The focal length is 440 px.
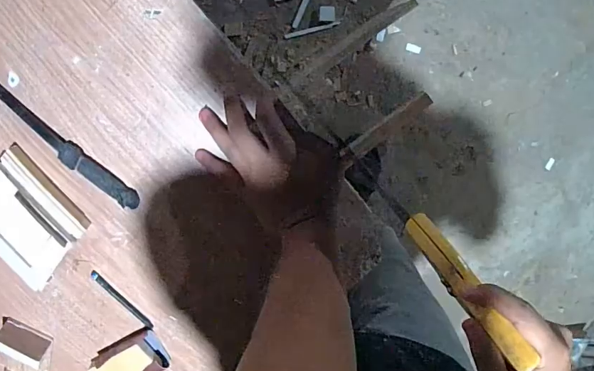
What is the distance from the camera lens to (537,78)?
3.870 ft

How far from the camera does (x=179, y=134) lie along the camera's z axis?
457mm

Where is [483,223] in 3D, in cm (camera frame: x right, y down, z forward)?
(60.3, 11.0, 133.1)

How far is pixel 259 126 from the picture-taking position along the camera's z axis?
0.422 metres

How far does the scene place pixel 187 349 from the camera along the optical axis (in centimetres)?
53.9

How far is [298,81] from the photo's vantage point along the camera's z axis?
1.171 meters

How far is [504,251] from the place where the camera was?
4.520 ft

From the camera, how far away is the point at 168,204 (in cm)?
48.2

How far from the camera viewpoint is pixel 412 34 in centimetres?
114.9

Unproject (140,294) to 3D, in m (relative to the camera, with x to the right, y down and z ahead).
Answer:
(-0.200, 0.125, 0.512)

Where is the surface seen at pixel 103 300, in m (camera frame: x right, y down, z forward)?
(-0.254, 0.132, 0.512)

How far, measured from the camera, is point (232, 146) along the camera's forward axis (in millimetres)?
433
